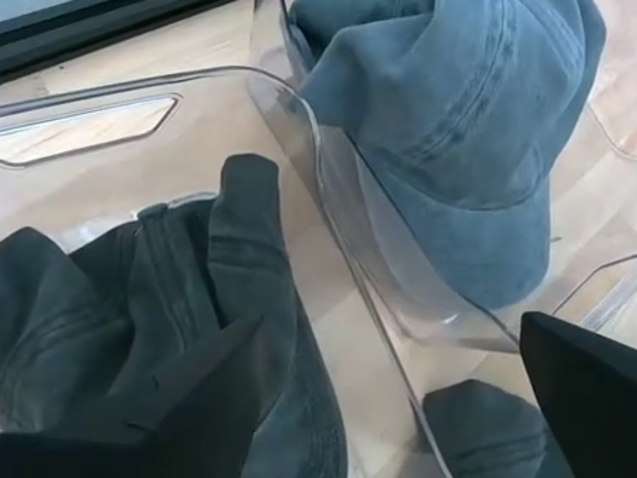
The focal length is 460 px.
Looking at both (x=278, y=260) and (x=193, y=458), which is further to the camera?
(x=278, y=260)

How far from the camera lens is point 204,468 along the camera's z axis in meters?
0.074

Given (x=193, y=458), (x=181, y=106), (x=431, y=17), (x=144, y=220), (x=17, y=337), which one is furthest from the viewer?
(x=181, y=106)

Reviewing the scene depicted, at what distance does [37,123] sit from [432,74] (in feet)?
0.721

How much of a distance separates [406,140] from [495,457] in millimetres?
179

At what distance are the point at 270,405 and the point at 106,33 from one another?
0.241 metres

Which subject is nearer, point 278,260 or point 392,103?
point 392,103

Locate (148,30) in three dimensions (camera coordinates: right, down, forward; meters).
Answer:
(-0.107, -0.132, 0.300)

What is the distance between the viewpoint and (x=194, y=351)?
0.086 m

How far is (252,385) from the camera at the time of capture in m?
0.096

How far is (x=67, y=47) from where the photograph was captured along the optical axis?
0.280 meters

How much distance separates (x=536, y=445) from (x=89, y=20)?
1.164 feet

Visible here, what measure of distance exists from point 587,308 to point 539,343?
31.6 cm

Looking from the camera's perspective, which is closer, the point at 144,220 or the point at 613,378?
the point at 613,378

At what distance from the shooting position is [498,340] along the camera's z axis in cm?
32.3

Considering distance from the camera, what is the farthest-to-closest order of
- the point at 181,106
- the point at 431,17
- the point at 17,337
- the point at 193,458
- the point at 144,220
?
the point at 181,106, the point at 144,220, the point at 17,337, the point at 431,17, the point at 193,458

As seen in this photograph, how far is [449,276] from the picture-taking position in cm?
27.1

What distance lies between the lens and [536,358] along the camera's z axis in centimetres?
9.6

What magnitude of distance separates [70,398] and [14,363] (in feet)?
0.091

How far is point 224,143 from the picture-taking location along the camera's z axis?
29.6 cm

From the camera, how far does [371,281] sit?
11.99 inches

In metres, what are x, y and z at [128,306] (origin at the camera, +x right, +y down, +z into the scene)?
(-0.090, 0.032, 0.225)

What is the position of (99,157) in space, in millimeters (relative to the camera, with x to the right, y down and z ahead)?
(-124, -46, 270)
